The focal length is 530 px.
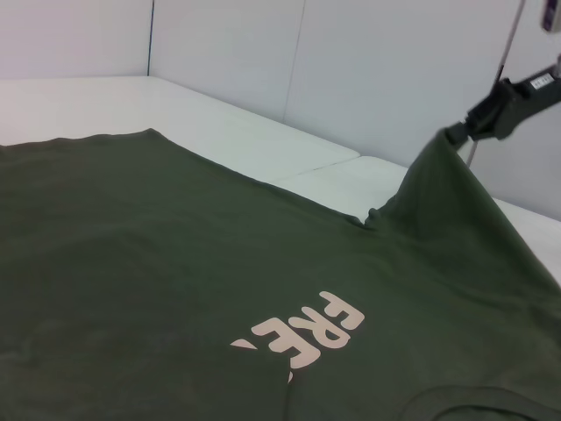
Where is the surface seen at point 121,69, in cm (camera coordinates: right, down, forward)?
(-32.5, -30.6, 114.0)

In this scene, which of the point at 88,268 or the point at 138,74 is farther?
the point at 138,74

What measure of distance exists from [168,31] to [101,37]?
152 mm

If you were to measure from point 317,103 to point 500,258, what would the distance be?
1.764 feet

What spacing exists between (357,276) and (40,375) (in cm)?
29.8

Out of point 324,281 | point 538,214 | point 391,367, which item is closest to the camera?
point 391,367

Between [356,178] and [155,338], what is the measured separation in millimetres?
510

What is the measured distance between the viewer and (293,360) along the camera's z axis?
0.391 meters

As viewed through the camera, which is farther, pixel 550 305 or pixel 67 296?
pixel 550 305

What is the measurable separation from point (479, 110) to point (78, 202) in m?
0.456

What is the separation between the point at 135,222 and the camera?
1.824 ft

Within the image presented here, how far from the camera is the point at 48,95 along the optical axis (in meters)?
0.923

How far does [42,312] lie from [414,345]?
0.291 meters

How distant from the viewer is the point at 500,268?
555 millimetres

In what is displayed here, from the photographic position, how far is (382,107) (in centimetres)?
93.5

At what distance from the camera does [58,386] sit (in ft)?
1.101

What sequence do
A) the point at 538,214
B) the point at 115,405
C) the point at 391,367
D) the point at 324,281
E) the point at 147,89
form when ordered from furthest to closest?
the point at 147,89
the point at 538,214
the point at 324,281
the point at 391,367
the point at 115,405

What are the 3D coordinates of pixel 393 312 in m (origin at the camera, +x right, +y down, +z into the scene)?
(0.106, 0.089, 0.480)

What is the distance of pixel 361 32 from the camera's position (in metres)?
0.923

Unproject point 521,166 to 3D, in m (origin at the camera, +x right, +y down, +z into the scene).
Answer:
(0.379, -0.073, 0.830)

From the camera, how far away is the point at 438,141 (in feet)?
2.043

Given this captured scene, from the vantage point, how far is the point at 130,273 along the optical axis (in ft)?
1.530

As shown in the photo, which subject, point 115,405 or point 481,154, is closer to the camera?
point 115,405
